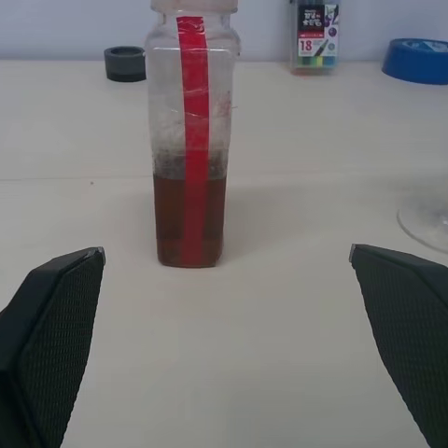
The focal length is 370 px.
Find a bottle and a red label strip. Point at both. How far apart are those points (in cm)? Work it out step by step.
Bottle: at (193, 46), depth ~ 16.2 cm
Red label strip: at (191, 27), depth ~ 16.3 cm
Gap in the image plane ~ 0.9 cm
Depth gap = 16.3 - 16.2 = 0.1 cm
Distance = sqrt(gap in the image plane**2 + depth gap**2) = sqrt(0.9**2 + 0.1**2) = 0.9 cm
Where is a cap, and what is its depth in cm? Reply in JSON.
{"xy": [124, 61], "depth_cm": 50.1}
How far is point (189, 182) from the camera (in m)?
0.20
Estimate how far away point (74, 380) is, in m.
0.08
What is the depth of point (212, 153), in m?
0.19
